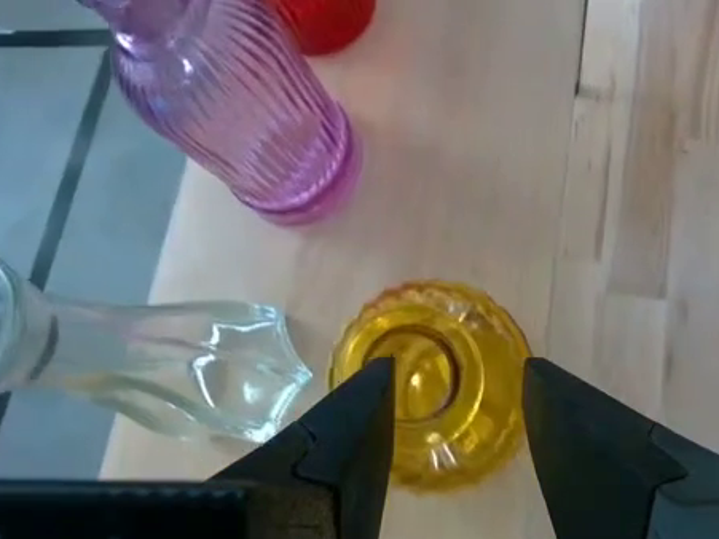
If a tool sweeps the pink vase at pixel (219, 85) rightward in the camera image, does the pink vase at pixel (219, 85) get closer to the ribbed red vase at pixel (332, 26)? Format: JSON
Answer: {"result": "yes"}
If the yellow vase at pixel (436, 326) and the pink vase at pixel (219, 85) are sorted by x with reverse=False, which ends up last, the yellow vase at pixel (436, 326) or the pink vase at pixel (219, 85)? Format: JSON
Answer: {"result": "the yellow vase"}
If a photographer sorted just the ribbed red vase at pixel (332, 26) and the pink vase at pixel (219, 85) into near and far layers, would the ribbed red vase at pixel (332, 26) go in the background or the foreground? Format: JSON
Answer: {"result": "the background"}
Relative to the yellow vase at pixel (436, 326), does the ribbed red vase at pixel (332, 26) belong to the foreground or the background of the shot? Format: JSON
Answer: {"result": "the background"}
